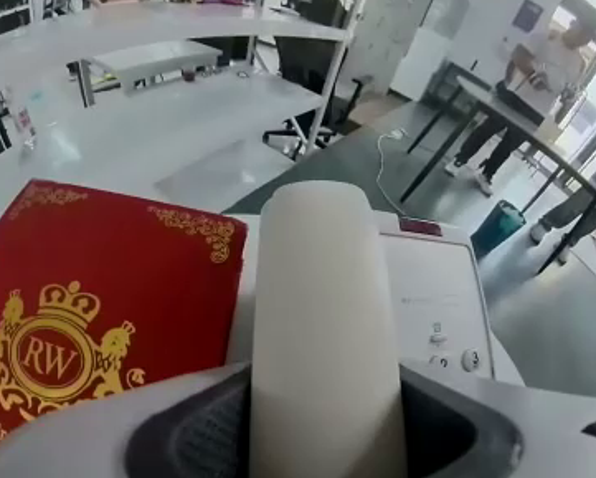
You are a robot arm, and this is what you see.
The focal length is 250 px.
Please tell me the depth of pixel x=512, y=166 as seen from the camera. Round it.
2.7 meters
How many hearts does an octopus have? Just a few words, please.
Three hearts
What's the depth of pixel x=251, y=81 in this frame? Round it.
1.2 meters
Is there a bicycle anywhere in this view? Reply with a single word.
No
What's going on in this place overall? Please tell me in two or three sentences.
This looks like an indoor workspace with white desks, shelving and a dark office chair. A gripper in the foreground holds a pale cylinder, with a red item decorated in gold and a white device with numbered markings nearby. In the background, someone stands by a table, and a bin sits on the floor.
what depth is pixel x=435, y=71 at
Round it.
3.0 meters
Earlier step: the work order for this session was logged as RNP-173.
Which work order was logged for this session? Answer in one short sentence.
The work order logged was RNP-173.
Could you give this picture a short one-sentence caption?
A gripper holds a pale cylinder above a cluttered surface in a bright workspace.
